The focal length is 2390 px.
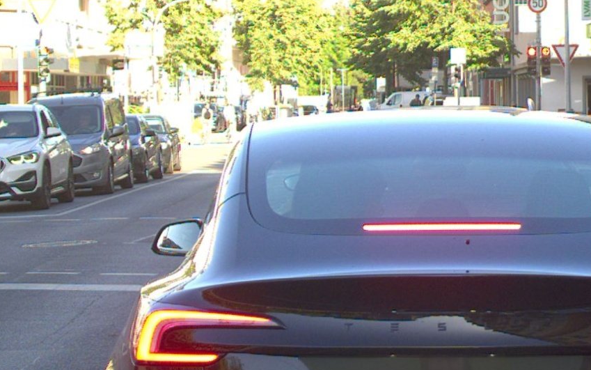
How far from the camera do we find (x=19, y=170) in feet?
114

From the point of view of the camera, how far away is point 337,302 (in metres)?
5.71

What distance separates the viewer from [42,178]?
1372 inches

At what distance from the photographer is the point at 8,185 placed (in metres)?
34.6
